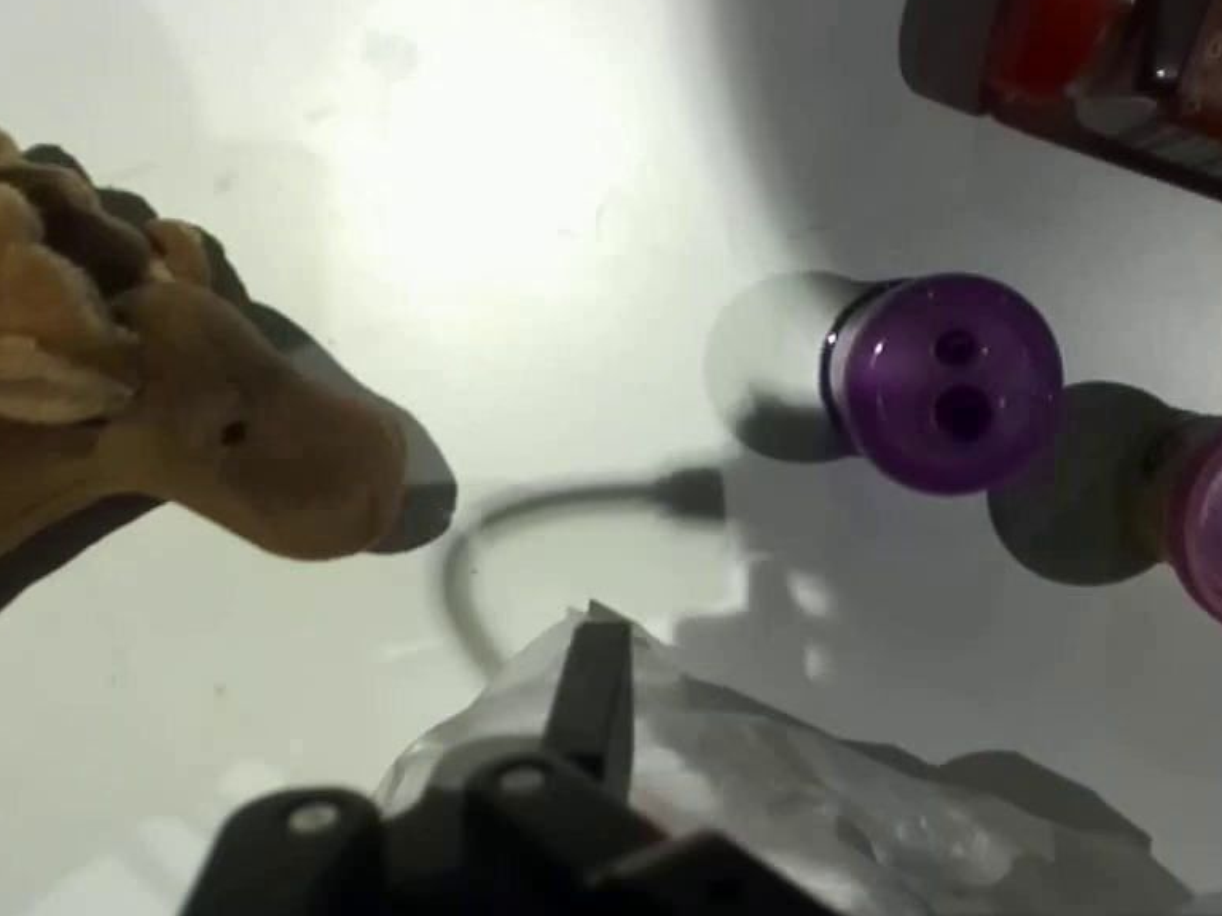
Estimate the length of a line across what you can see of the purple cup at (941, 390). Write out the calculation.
Actual size ≈ 4.5 cm
Edge pixels: (931, 276), (951, 495)
Size in pixels = √((951 − 931)² + (495 − 276)²) = 220 px
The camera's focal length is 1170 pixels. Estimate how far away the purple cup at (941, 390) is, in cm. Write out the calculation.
Depth = focal length × actual size ÷ size in pixels = 1170 × 4.5 ÷ 220 = 23.9 cm
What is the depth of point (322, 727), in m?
0.308
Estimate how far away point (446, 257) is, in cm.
28.7
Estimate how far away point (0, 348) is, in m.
0.220
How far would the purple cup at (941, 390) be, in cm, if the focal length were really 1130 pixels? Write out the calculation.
Depth = focal length × actual size ÷ size in pixels = 1130 × 4.5 ÷ 220 = 23.1 cm
